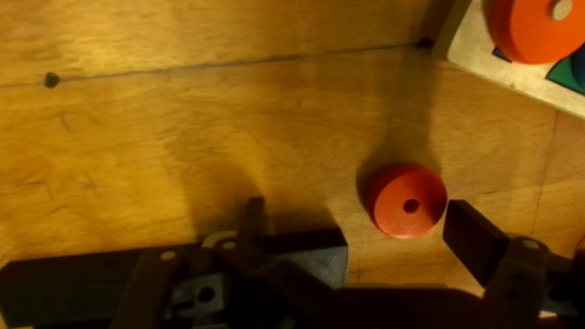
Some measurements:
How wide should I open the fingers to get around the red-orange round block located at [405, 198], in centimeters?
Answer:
3.7 cm
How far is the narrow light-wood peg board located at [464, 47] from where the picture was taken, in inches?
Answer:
5.0 in
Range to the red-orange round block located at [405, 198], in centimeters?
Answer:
15.1 cm
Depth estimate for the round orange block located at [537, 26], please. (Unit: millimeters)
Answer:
117 mm
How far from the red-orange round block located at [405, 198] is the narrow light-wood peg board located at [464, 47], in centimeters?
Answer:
6.6 cm
